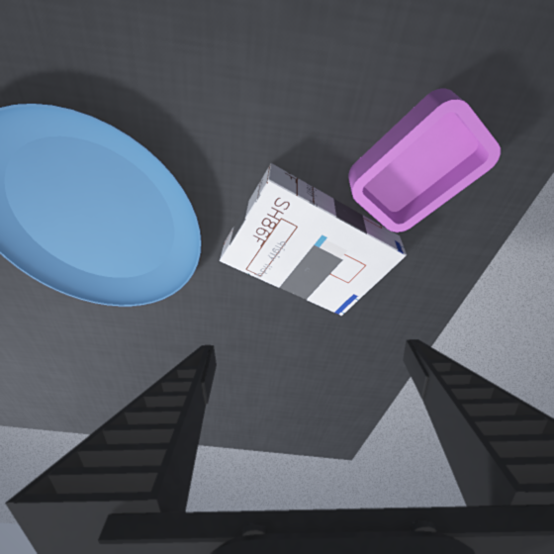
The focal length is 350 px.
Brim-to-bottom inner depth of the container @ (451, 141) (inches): 0.7
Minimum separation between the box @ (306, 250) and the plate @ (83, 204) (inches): 0.7
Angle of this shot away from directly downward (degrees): 42
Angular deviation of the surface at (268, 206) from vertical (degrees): 90
